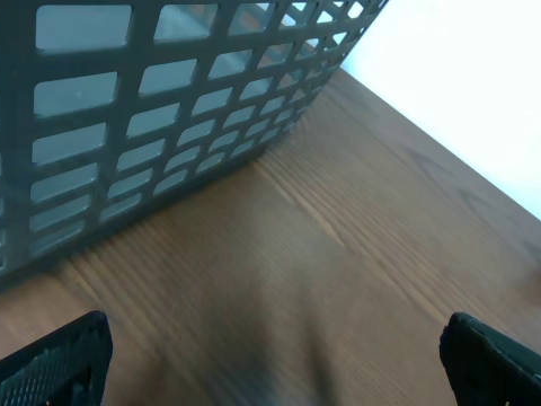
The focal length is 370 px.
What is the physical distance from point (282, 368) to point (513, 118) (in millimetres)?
495

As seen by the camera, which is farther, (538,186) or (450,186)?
(538,186)

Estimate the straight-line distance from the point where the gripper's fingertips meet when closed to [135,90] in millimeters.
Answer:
95

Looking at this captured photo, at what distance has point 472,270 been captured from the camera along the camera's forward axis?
392 mm

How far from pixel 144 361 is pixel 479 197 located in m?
0.488

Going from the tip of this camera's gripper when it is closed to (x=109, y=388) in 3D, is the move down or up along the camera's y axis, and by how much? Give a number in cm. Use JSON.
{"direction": "down", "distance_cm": 6.3}

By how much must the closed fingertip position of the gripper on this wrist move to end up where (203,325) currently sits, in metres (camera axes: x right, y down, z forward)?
(-0.043, 0.044, 0.137)

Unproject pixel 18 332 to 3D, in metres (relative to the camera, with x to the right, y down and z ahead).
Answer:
(-0.131, 0.067, 0.190)

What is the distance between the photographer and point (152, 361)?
0.207 meters

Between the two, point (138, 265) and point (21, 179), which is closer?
point (21, 179)

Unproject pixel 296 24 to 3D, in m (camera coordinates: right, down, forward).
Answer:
(0.014, -0.092, 0.187)

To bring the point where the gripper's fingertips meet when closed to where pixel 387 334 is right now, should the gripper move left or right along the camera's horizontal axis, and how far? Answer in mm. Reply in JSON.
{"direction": "right", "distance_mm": 93}

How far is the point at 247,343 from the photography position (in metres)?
0.237

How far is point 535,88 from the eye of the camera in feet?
1.589

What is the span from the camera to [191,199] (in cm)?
29.4

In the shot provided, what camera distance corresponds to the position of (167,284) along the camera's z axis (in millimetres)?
240

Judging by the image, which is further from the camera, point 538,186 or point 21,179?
point 538,186

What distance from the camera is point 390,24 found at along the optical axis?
54.3 centimetres

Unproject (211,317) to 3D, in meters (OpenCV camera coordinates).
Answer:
(-0.038, 0.074, 0.238)

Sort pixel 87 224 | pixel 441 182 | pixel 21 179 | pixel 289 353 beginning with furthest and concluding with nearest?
pixel 441 182 > pixel 289 353 > pixel 87 224 > pixel 21 179

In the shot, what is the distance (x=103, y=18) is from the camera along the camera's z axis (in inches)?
14.22

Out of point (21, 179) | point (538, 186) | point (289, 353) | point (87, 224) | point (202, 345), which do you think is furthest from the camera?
point (538, 186)

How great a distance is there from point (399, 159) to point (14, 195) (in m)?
0.443

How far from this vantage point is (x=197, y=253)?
26.5 cm

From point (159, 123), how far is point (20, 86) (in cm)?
8.1

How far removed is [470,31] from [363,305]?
1.388 feet

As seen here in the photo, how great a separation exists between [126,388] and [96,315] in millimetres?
129
